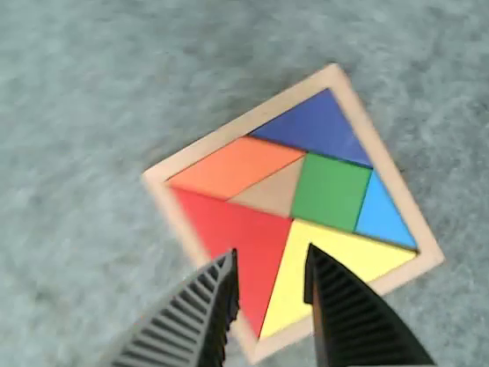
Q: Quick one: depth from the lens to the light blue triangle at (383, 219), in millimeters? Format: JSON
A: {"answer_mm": 213}
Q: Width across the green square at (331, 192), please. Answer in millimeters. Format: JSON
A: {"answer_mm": 37}
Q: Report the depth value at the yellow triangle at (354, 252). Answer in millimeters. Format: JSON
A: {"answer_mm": 214}
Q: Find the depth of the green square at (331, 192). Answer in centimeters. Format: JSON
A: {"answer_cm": 21.3}
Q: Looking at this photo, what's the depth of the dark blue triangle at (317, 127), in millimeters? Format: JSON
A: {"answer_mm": 213}
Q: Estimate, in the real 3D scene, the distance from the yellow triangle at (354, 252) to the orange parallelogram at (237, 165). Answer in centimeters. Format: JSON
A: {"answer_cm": 7.9}
